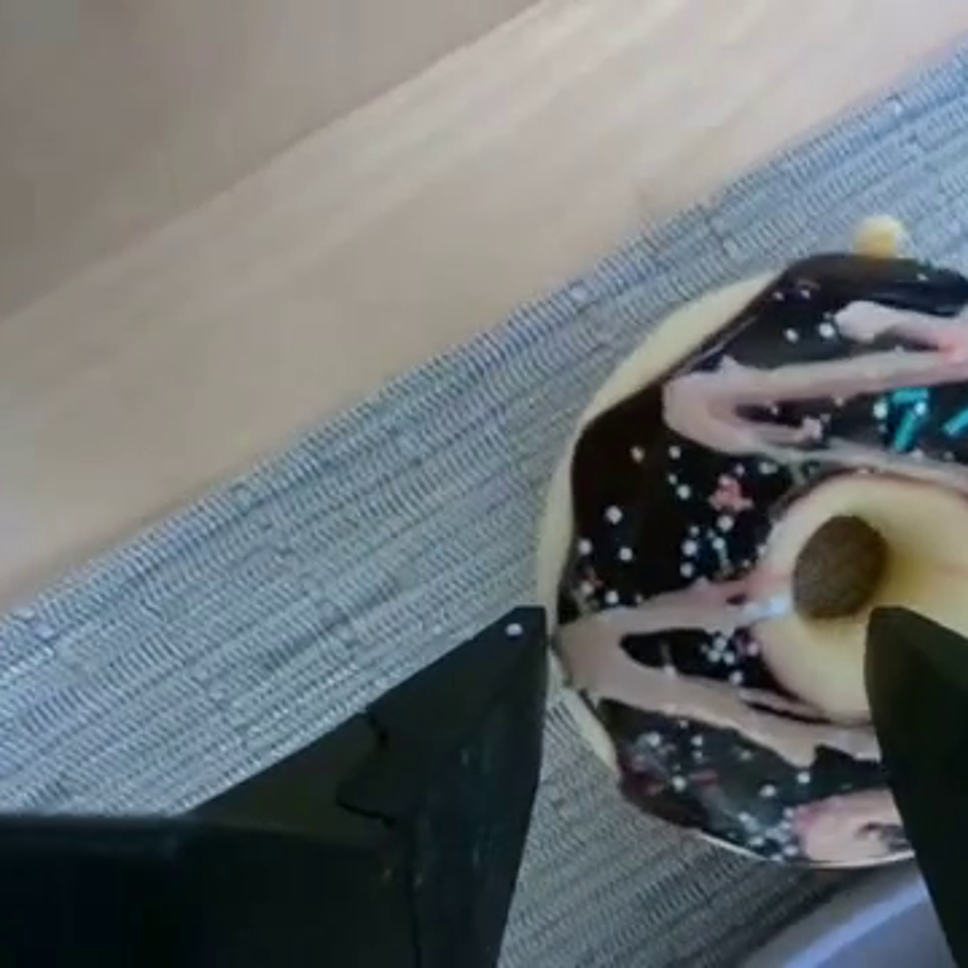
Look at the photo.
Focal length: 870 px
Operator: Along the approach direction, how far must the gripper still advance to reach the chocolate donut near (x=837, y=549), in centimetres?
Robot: 1.2 cm ahead.
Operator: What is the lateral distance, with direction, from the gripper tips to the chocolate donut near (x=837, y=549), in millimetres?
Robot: For the chocolate donut near (x=837, y=549): 22 mm to the right.
